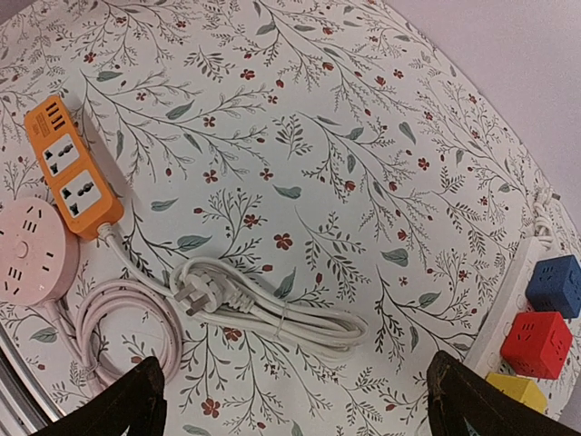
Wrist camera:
Prompt: Depth of pixel <423, 155> from the viewer? (in metres) Digits only.
Response: 0.356

Prompt: What's the camera's distance to pixel <514, 222>? (in metres) Digits only.
Response: 0.370

Prompt: Tell me how far into the scene pixel <345, 198> sits, measured from the camera. (in metres) Digits only.
Response: 0.315

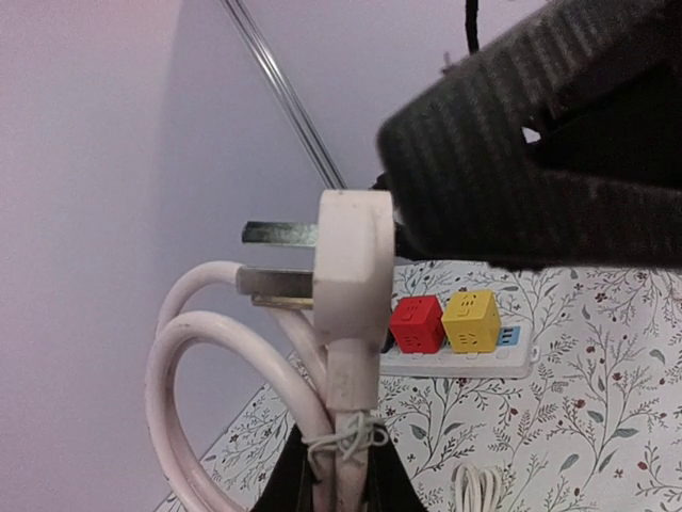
Prompt: Depth of pixel <114, 358> from the viewer? (in metres) Digits only.
Response: 0.477

Prompt: What's the camera's distance to pixel <545, 336>? (in metres) Digits only.
Response: 0.431

Prompt: Tell me how far into the scene pixel <502, 340> sits, measured from the camera. (in metres) Digits only.
Response: 0.433

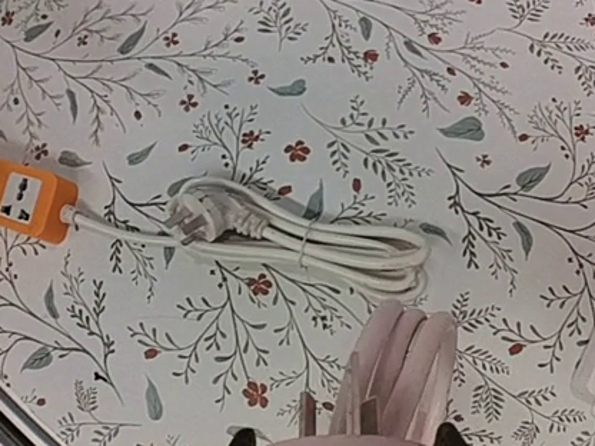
Prompt: Depth of pixel <16, 422> from the viewer? (in metres) Digits only.
Response: 0.331

Prompt: What's the camera's distance to pixel <42, 309>? (in metres) Digits only.
Response: 0.335

Prompt: Tell me how far into the scene pixel <315, 29> sits, measured from the camera. (in metres) Digits only.
Response: 0.360

